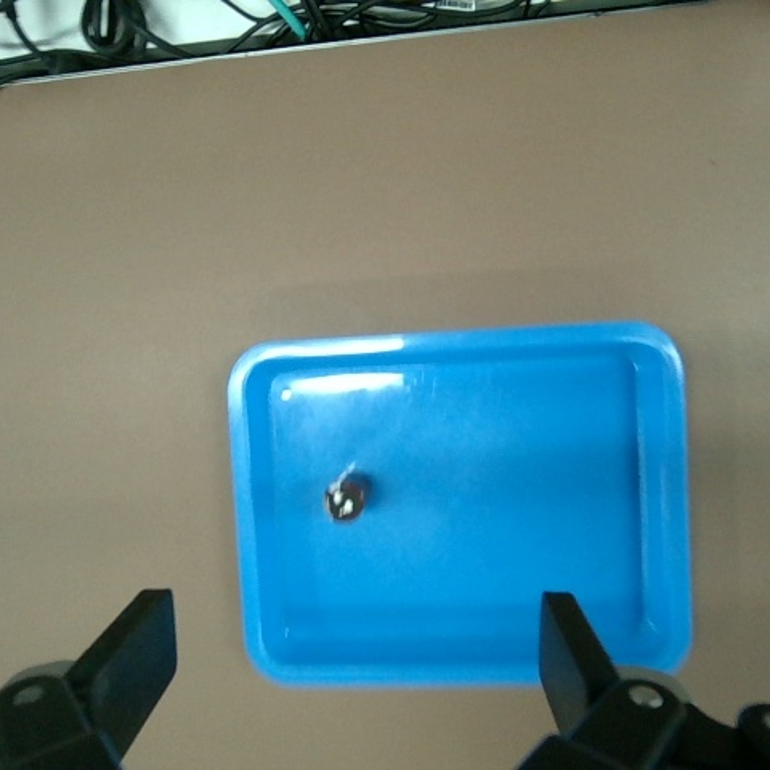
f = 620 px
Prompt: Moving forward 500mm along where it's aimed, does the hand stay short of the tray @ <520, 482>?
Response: nope

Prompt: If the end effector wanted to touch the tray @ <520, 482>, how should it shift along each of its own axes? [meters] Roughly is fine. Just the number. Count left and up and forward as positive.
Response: (-0.11, -0.04, 0.32)

